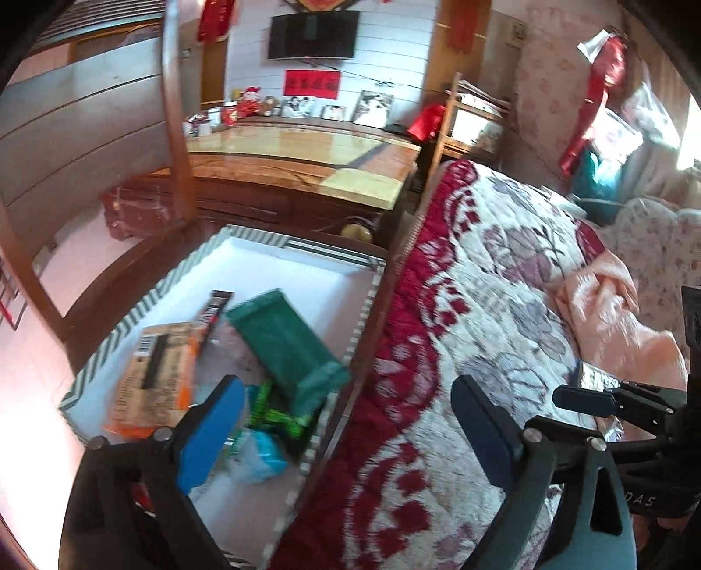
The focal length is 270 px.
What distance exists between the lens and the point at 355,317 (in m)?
0.291

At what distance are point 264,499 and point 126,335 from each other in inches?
8.24

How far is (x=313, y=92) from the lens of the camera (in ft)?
5.258

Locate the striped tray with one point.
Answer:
(109,347)

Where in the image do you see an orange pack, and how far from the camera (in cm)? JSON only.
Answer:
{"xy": [154, 372], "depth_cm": 15.2}

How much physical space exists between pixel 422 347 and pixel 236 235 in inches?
11.38

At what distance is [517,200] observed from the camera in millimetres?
496

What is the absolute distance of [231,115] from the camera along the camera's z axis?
114.9 cm

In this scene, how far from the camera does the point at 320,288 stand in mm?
319

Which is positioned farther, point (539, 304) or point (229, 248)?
point (539, 304)

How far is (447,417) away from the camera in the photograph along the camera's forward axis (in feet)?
0.751

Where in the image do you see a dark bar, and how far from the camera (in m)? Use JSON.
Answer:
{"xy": [214, 309], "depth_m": 0.262}

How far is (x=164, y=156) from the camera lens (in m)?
0.316

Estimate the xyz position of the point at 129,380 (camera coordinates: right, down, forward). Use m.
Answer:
(-0.156, 0.056, 0.141)

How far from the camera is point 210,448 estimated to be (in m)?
0.075

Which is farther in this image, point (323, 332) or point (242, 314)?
point (323, 332)

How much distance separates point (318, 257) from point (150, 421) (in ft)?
0.874

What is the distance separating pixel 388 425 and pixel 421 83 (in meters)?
2.011

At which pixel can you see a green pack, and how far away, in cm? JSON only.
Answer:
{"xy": [285, 347], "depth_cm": 19.1}

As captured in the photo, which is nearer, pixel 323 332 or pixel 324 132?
pixel 323 332

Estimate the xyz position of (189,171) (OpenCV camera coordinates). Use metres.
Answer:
(-0.272, -0.227, 0.366)
